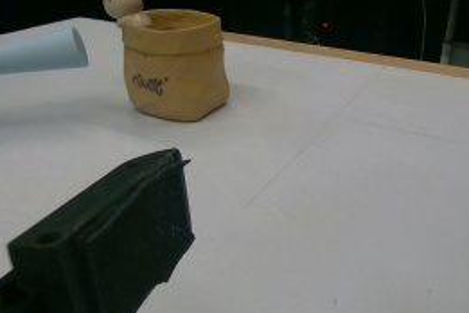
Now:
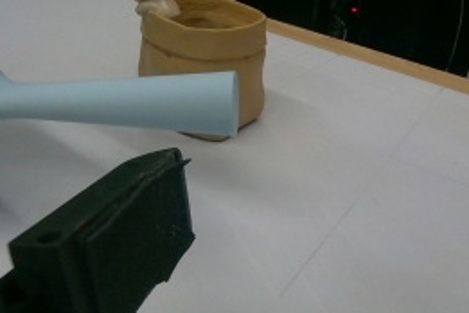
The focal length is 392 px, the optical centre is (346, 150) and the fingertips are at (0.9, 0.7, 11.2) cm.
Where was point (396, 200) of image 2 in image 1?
[338, 145]
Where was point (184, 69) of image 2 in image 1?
[159, 64]
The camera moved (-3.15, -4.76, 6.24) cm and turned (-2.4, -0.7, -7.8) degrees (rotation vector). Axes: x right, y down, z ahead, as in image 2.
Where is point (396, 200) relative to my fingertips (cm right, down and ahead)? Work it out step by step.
In image 1: (338, 145)
Lens distortion: small
With the camera's turn undone = (338, 145) rotated by (2.4, 0.7, 7.8) degrees = (345, 128)
Disparity in y = 128 - 200 = -72 px
Pixels from centre = 128 - 150 = -22 px
Depth = (focal length × move down - pixels from centre × move ahead) / disparity = (392 × (-4.76) - (-22) × 6.24) / (-72) = (-1865.92 - (-137.28)) / (-72) = -1728.64 / (-72) = 24.0 cm
Right of the camera = (x - centre x) × depth / focal length = (396 - 346) × 24.0 / 392 = 3.1 cm
Down from the camera = (y - centre y) × depth / focal length = (200 - 150) × 24.0 / 392 = 3.1 cm
Offset = (right, down, depth) - fingertips = (3.1, 3.1, 24.0) - (0.9, 0.7, 11.2) = (2.2, 2.4, 12.8) cm
Between the fingers? no
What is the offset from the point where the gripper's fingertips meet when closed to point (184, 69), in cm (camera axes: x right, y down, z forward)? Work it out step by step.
In image 1: (159, 64)
Lens distortion: small
With the camera's turn undone = (159, 64) rotated by (2.4, 0.7, 7.8) degrees = (177, 23)
Disparity in y = 23 - 69 = -46 px
Pixels from centre = 23 - 150 = -127 px
Depth = (focal length × move down - pixels from centre × move ahead) / disparity = (392 × (-4.76) - (-127) × 6.24) / (-46) = (-1865.92 - (-792.48)) / (-46) = -1073.44 / (-46) = 23.3 cm
Right of the camera = (x - centre x) × depth / focal length = (184 - 346) × 23.3 / 392 = -9.6 cm
Down from the camera = (y - centre y) × depth / focal length = (69 - 150) × 23.3 / 392 = -4.8 cm
Offset = (right, down, depth) - fingertips = (-9.6, -4.8, 23.3) - (0.9, 0.7, 11.2) = (-10.5, -5.5, 12.1) cm
Between the fingers? no
